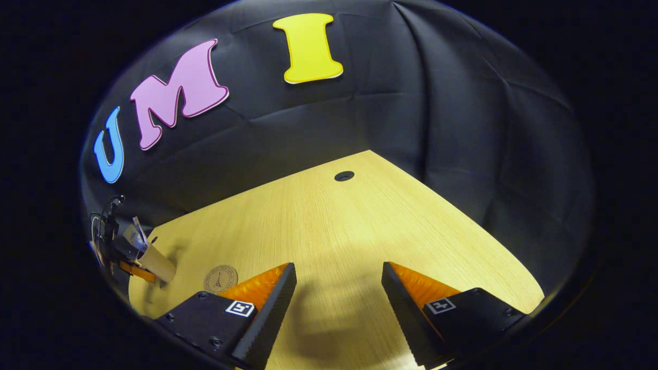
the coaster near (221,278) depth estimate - 21.0 cm
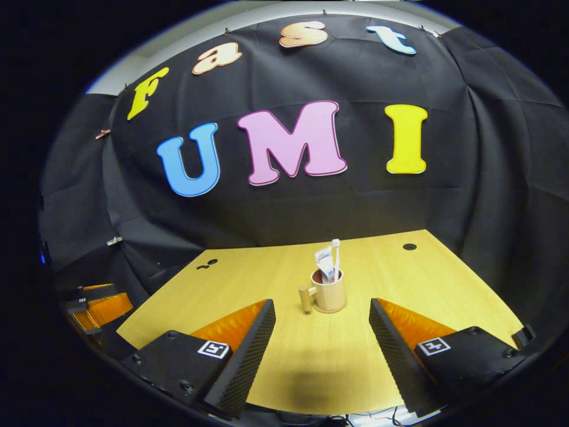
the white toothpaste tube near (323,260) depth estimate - 39.6 cm
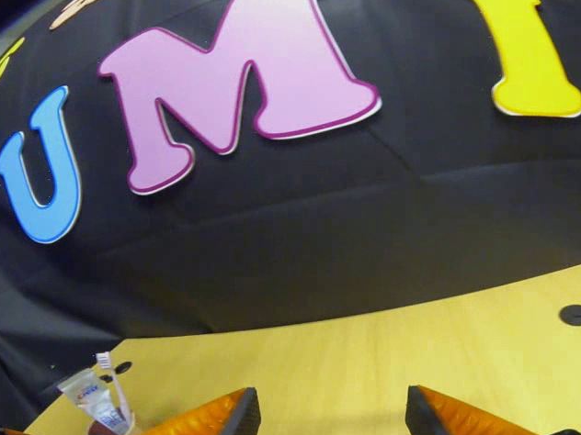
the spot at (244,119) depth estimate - 34.9 cm
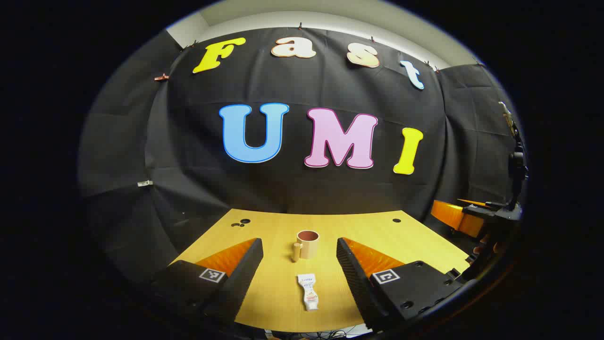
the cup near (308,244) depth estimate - 46.7 cm
